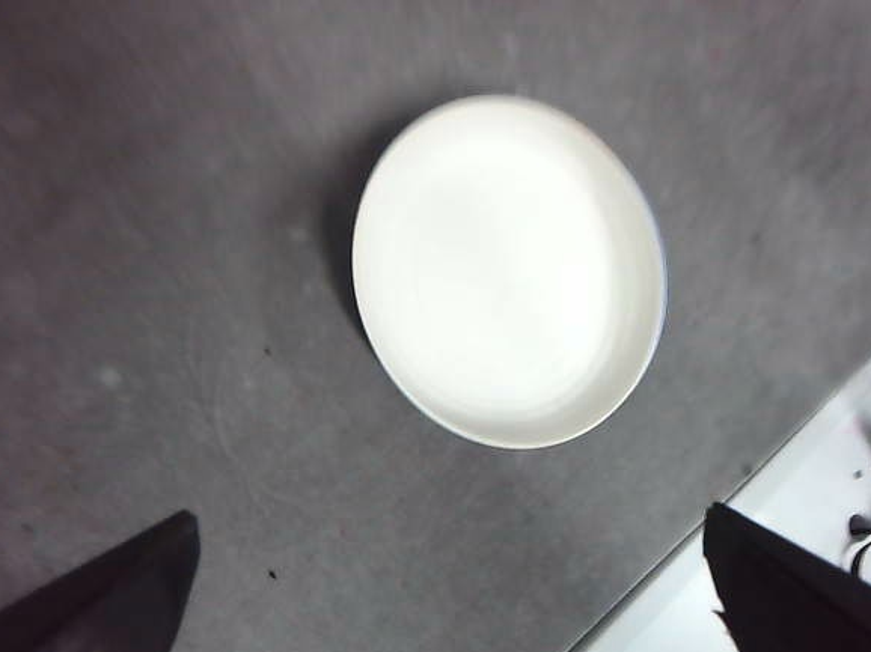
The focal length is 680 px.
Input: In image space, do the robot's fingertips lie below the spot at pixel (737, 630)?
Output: No
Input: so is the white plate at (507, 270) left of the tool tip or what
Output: No
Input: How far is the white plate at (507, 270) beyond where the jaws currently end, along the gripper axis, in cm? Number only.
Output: 31.4
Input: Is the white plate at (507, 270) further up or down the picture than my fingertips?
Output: Up
